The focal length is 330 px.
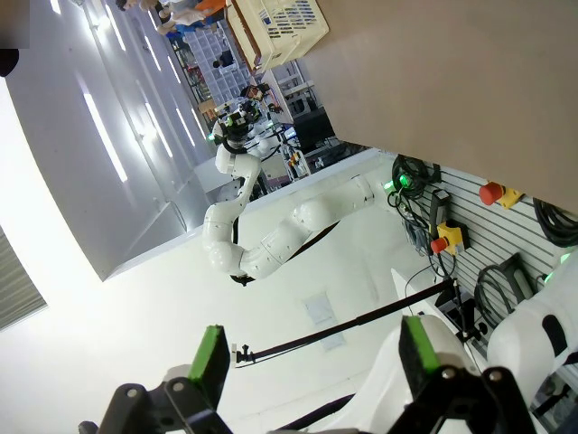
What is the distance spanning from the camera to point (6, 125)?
1.630m

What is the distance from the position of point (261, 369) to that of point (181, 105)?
4540 mm

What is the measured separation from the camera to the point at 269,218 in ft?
4.358

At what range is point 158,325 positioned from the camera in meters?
1.457

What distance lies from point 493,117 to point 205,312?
4.385ft

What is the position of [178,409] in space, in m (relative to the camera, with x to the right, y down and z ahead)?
(-0.031, 0.054, 0.085)

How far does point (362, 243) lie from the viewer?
1336 millimetres

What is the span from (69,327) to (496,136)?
1997 mm

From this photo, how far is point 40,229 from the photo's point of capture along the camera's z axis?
5.709ft

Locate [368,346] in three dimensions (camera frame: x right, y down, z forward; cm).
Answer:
(41.4, 56.9, 146.4)

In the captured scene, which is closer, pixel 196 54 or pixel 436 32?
pixel 436 32

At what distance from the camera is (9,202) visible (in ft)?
5.508

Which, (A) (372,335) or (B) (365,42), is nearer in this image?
(B) (365,42)

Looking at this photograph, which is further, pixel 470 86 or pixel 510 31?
pixel 470 86

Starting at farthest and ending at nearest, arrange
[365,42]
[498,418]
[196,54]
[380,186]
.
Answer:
[196,54], [380,186], [365,42], [498,418]

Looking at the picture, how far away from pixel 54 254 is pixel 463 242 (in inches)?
86.12

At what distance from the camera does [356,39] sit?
68.1 centimetres

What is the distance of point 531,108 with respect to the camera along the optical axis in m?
0.310

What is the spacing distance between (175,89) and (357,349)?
480.9 cm

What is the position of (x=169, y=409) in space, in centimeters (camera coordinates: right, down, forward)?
(-3.6, 5.9, 9.1)

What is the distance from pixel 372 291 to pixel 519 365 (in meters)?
1.085

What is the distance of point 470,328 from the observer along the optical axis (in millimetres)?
886

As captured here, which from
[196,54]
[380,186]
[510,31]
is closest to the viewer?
[510,31]
